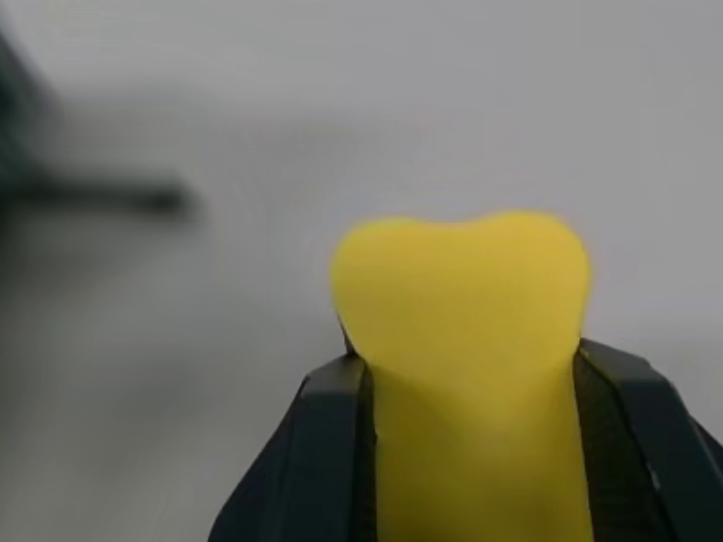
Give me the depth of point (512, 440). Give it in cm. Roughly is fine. 9 cm
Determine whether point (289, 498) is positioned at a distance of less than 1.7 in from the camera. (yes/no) no
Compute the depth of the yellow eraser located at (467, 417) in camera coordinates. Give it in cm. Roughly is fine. 9 cm
